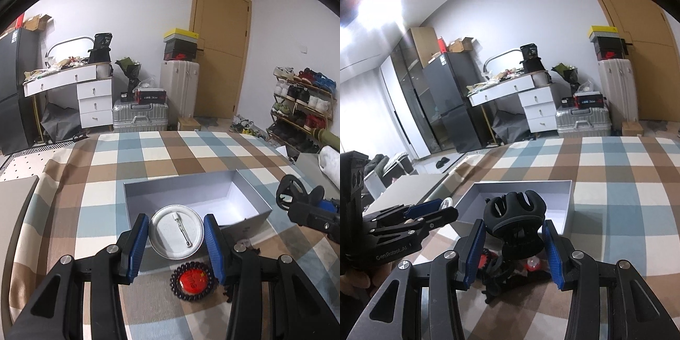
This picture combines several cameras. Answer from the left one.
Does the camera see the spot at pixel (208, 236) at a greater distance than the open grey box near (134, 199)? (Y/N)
N

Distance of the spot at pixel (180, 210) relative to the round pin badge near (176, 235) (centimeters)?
2.0

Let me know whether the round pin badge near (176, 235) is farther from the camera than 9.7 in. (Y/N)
N

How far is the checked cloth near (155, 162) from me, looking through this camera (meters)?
0.367

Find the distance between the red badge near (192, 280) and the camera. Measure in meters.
0.155

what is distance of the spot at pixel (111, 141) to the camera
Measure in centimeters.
44.6

